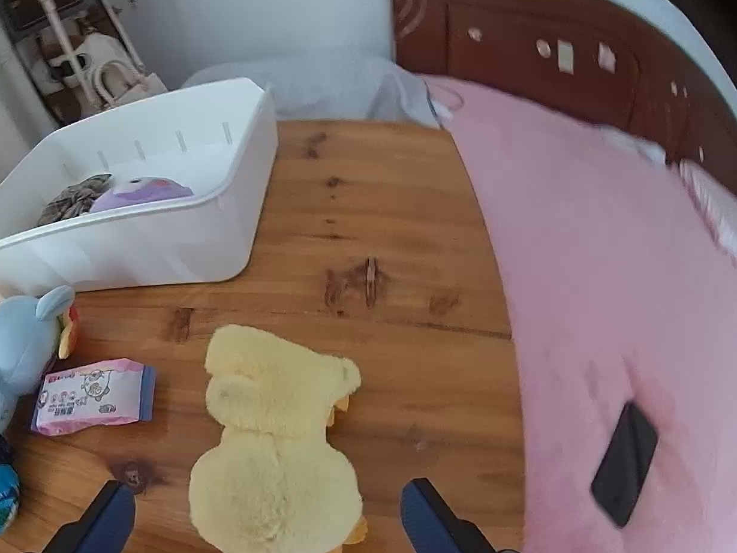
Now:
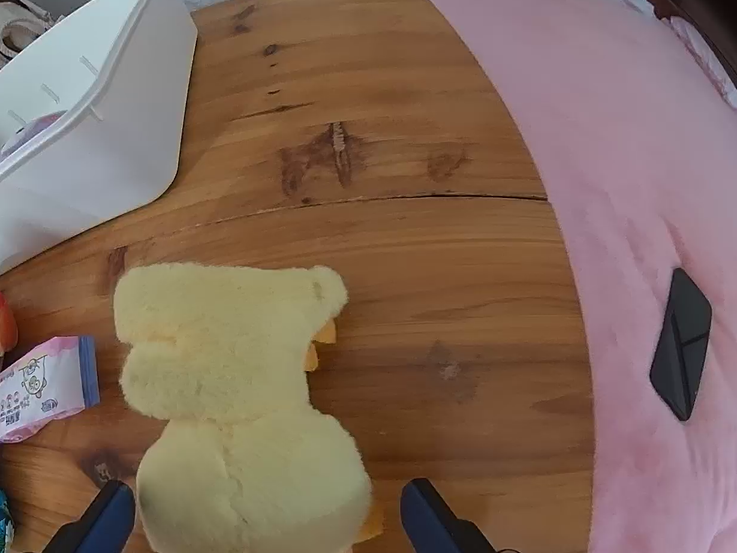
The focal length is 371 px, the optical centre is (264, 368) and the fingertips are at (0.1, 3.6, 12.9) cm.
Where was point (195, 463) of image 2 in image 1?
[256, 457]
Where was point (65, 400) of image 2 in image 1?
[123, 409]
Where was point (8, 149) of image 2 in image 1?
[124, 193]
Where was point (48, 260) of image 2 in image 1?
[118, 297]
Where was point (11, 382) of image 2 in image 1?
[69, 382]
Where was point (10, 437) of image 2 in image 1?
[51, 427]
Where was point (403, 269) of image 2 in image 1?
[399, 373]
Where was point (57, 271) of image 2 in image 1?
[124, 309]
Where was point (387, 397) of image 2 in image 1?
[373, 456]
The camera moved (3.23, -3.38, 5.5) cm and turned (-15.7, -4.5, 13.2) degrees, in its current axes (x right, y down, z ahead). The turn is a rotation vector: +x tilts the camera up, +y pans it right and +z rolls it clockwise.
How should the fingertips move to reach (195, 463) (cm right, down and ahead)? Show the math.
Same point in image 1: (256, 457)
Lens distortion: small
Without the rotation = (256, 457) rotated by (15.7, 4.5, -13.2) degrees = (293, 351)
Disparity in y = 351 - 463 = -112 px
Pixels from centre = 351 - 368 = -17 px
Depth = (focal length * move down - pixels from centre * move ahead) / disparity = (371 * (-3.38) - (-17) * 5.5) / (-112) = (-1253.98 - (-93.5)) / (-112) = -1160.48 / (-112) = 10.4 cm
Right of the camera ≈ -2.0 cm
Down from the camera ≈ 2.8 cm
Offset = (right, down, depth) - fingertips = (-2.0, 2.8, 10.4) - (0.1, 3.6, 12.9) = (-2.1, -0.8, -2.5) cm
Would closing now pinch that exact spot? maybe
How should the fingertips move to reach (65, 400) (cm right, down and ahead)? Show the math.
Same point in image 1: (123, 409)
Lens distortion: too large to triangulate
Depth by eye ≈ 17.0 cm
Right of the camera ≈ -10.2 cm
Down from the camera ≈ 1.6 cm
Offset = (right, down, depth) - fingertips = (-10.2, 1.6, 17.0) - (0.1, 3.6, 12.9) = (-10.3, -2.0, 4.1) cm
Would closing now pinch that exact spot? no
